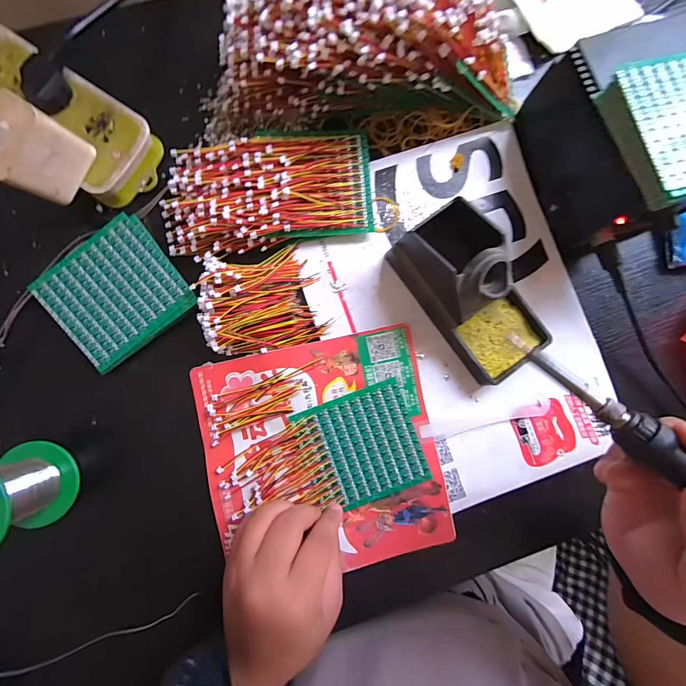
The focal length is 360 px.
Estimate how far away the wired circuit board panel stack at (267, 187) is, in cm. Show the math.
Edges: (161, 205), (369, 179)
Physical span ≈ 18.2 cm
Span in pixels = √((369 - 161)² + (205 - 179)²) = 210 px
Depth = focal length · physical span / span in pixels = 360 · 18.2 / 210 = 31.2 cm
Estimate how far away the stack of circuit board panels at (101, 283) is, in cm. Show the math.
Edges: (65, 333), (166, 255)
Physical span ≈ 10.8 cm
Span in pixels = √((166 - 65)² + (333 - 255)²) = 128 px
Depth = focal length · physical span / span in pixels = 360 · 10.8 / 128 = 30.4 cm
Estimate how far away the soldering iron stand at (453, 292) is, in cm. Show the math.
Edges: (423, 221), (525, 361)
Physical span ≈ 14.4 cm
Span in pixels = √((525 - 423)² + (361 - 221)²) = 173 px
Depth = focal length · physical span / span in pixels = 360 · 14.4 / 173 = 30.0 cm
